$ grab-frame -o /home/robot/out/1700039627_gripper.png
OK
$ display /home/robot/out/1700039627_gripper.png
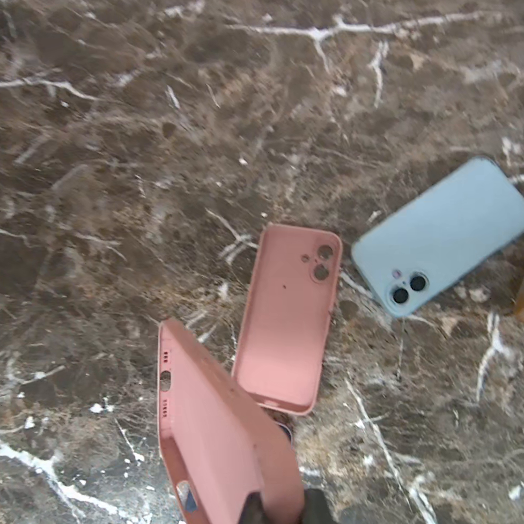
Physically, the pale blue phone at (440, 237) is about 0.152 m in length.
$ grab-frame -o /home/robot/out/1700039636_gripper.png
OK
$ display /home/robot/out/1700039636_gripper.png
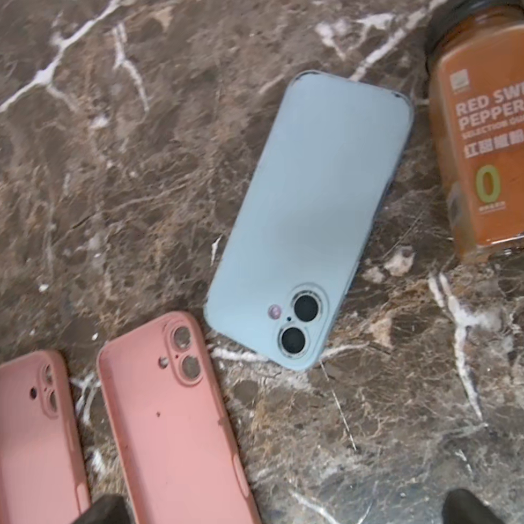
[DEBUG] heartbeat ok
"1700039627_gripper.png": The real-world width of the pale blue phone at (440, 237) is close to 0.076 m.
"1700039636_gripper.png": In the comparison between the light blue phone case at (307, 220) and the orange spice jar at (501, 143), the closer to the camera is the orange spice jar.
